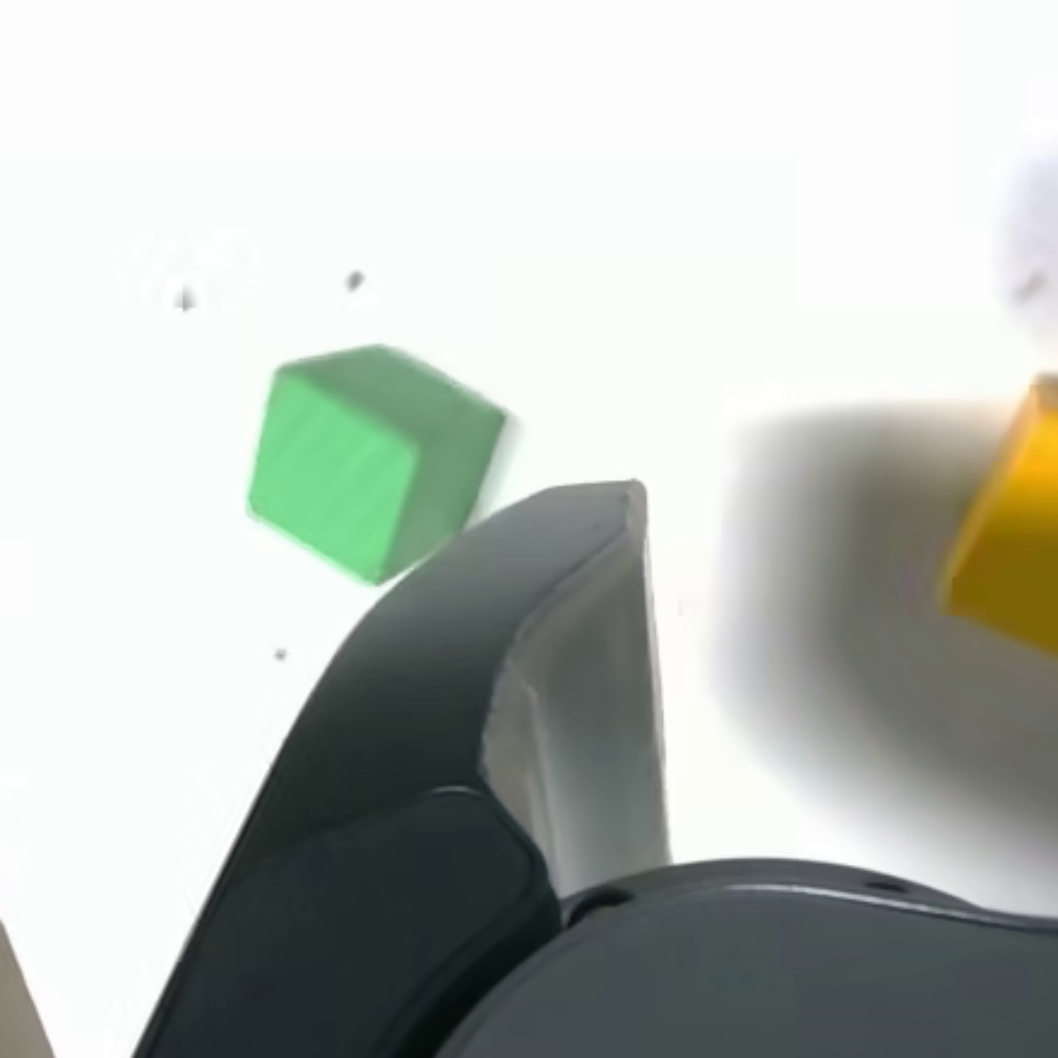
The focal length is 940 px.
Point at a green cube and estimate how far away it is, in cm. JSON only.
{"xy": [373, 455], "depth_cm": 20.7}
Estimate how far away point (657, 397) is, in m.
0.221
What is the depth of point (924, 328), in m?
0.195
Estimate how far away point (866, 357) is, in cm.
20.1
